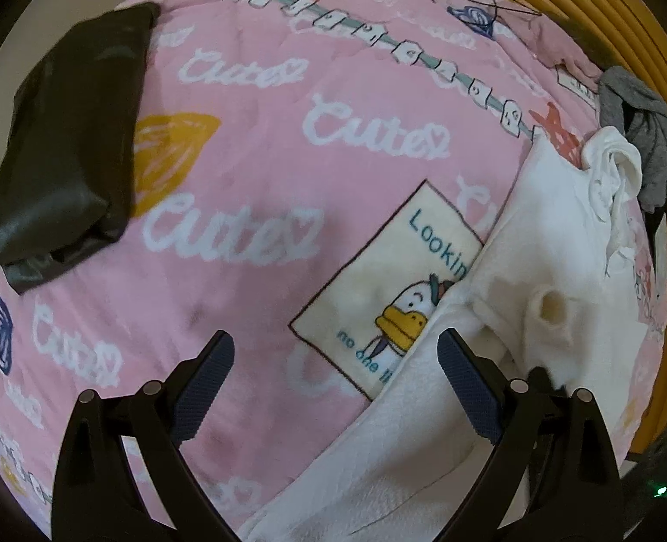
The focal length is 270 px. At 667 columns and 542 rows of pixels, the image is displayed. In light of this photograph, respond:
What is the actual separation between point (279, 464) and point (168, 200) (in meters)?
0.219

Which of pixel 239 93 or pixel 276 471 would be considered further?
pixel 239 93

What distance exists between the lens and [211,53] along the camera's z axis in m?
0.203

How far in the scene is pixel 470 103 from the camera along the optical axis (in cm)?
25.2

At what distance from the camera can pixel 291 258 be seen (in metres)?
0.188

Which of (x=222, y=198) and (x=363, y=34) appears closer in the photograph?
(x=222, y=198)

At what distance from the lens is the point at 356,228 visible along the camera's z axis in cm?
20.0

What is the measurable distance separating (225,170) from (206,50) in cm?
18.4

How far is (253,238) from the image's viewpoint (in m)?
0.185

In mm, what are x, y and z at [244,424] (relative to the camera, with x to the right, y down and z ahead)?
(-63, 111, 162)

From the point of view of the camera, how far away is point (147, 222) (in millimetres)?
171

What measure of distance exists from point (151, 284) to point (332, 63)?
0.907 feet

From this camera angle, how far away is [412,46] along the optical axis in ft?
0.838

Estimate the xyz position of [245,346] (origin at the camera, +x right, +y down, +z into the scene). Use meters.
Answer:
(-0.060, 0.052, 0.173)

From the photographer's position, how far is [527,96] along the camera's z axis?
286 mm

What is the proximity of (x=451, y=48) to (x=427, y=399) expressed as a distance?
46.3 cm

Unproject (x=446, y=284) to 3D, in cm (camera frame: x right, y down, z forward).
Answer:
(9.2, 1.2, 20.5)

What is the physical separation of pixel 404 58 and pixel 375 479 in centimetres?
44.2

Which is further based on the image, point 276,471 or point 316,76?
point 316,76

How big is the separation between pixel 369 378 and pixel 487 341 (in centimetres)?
11.1

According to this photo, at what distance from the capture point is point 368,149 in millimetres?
213
